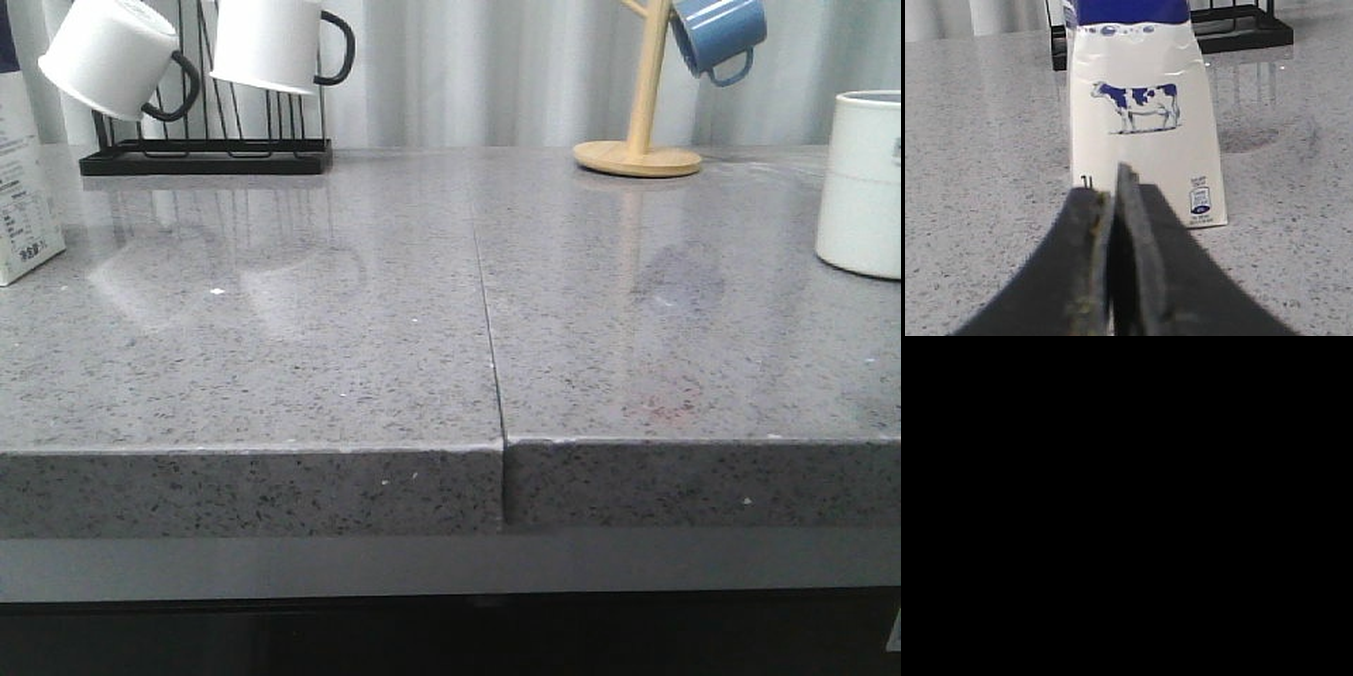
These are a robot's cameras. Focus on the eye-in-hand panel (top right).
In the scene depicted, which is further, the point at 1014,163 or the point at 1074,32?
the point at 1014,163

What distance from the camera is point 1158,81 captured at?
288 millimetres

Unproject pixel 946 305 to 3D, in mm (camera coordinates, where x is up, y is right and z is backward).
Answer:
(-58, -78, -295)

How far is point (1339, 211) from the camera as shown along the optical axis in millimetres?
341

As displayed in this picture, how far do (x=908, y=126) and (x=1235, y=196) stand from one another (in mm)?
262

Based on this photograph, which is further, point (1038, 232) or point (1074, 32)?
point (1038, 232)

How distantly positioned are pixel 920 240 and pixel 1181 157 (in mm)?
141

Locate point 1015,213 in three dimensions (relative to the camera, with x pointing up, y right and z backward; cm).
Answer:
(-2.4, -6.1, -36.4)

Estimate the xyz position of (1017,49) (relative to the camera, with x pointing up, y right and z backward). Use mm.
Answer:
(121, -114, -675)

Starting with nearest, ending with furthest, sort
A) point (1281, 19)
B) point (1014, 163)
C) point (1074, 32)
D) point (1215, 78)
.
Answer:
point (1074, 32) → point (1014, 163) → point (1215, 78) → point (1281, 19)

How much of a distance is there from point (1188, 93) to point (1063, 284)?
0.726ft

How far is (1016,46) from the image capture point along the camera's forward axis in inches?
27.01

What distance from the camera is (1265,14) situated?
2.195 feet

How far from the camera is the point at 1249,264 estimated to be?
30.5 centimetres

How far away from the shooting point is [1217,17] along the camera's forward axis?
0.69 metres

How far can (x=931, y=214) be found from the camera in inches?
14.53

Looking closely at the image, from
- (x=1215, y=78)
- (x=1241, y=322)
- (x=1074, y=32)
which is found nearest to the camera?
(x=1241, y=322)

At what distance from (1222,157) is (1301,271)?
4.81 inches

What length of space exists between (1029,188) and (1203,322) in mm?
320

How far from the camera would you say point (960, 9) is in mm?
738

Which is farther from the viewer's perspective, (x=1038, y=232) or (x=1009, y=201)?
(x=1009, y=201)

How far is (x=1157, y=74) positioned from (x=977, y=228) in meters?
0.13

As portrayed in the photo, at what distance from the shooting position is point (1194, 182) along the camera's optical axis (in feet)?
1.04
